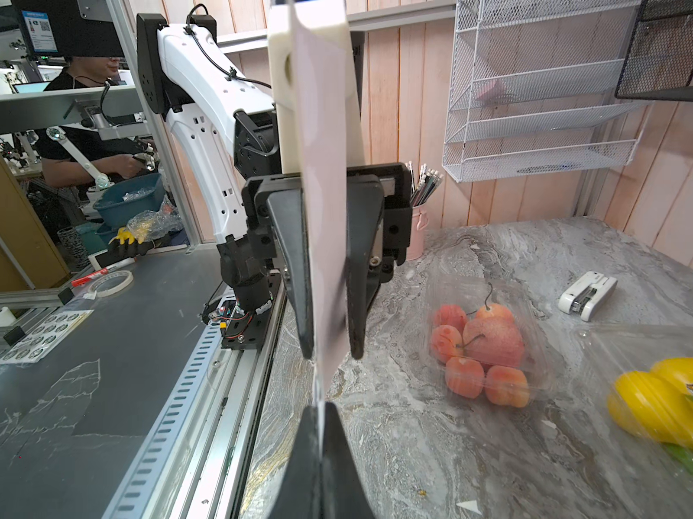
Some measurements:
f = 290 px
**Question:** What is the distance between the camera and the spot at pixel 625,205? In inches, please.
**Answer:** I'd estimate 27.5in.

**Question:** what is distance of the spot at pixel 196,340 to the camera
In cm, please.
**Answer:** Estimated at 48.9cm.

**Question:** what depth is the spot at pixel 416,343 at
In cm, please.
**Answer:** I'd estimate 45.2cm.

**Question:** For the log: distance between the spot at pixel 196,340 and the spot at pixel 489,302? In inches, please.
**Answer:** The distance is about 19.9in.

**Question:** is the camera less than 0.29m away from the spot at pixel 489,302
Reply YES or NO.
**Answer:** NO

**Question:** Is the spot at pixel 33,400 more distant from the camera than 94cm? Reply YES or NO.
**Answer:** NO

